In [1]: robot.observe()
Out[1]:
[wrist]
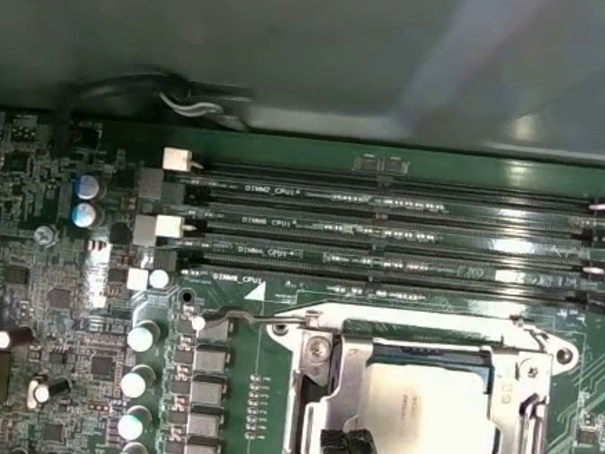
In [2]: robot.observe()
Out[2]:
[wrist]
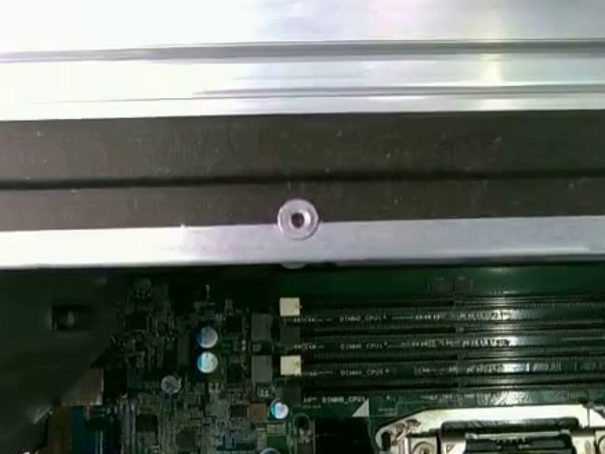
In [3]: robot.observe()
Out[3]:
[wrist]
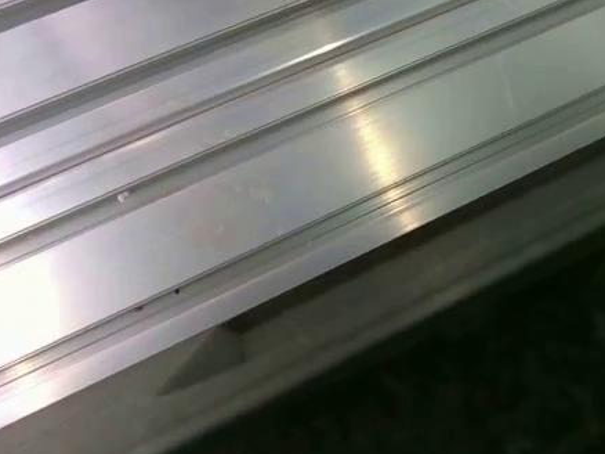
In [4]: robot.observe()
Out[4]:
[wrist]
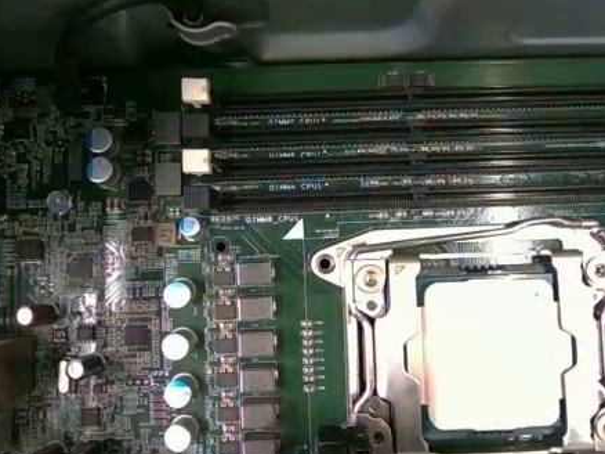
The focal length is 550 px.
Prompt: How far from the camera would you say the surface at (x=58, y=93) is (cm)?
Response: 15.2 cm

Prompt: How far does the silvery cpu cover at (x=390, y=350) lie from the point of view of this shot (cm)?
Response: 16.1 cm

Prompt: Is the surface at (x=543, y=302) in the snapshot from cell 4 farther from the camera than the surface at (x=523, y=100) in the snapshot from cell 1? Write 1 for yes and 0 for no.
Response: 1

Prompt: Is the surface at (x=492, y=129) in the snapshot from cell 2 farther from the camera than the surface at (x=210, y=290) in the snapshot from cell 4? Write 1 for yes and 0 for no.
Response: 0

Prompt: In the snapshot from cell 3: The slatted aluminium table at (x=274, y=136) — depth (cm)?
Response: 20.7 cm

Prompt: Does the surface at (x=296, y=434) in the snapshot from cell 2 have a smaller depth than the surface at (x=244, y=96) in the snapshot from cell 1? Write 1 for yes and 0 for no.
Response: 0

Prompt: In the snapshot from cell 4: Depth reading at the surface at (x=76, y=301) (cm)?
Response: 16.7 cm

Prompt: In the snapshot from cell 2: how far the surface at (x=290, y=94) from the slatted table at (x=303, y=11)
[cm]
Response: 4.1 cm

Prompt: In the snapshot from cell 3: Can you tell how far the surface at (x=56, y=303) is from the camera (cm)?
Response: 19.0 cm

